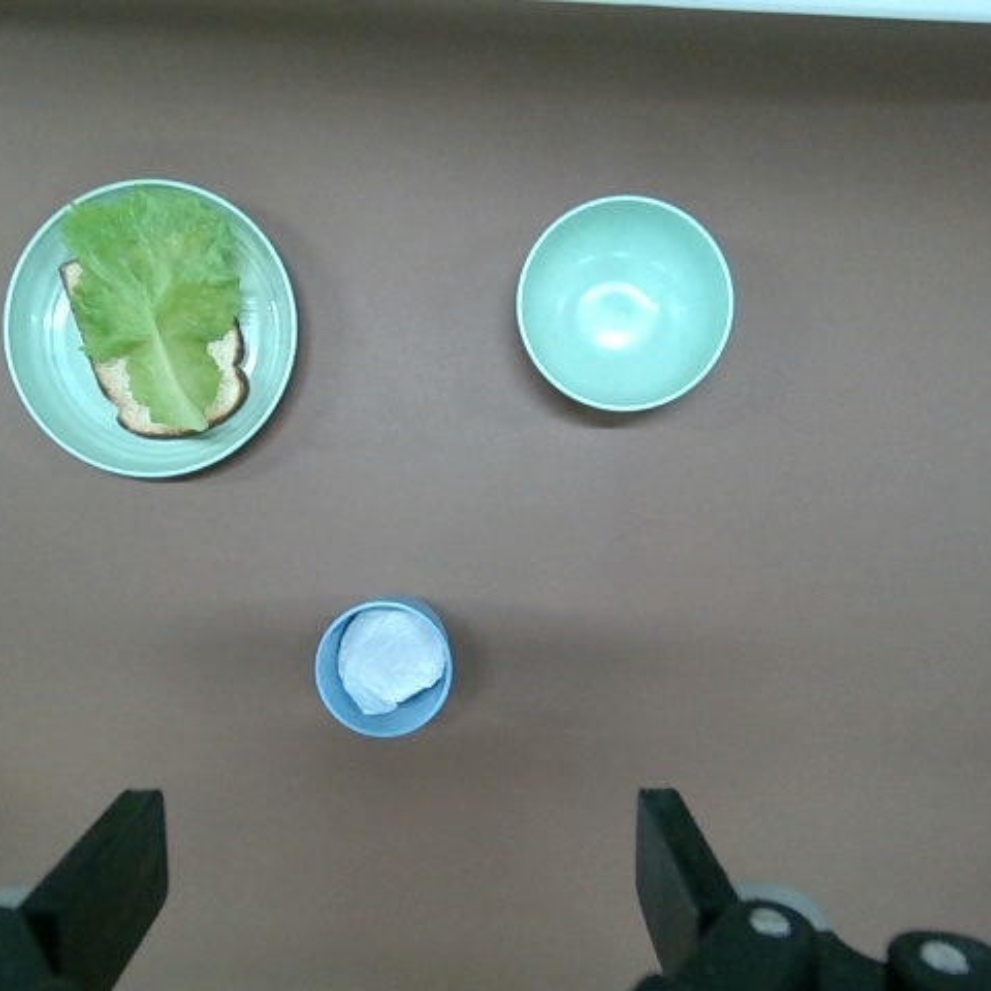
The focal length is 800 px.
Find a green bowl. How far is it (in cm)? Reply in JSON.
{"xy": [624, 290], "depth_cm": 53.2}
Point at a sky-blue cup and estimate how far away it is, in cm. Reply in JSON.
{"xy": [422, 707], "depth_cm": 48.6}
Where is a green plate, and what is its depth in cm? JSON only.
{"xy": [56, 382], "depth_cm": 54.6}
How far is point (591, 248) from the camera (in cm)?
52.1
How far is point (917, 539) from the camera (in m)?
0.547
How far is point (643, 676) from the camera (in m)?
0.556
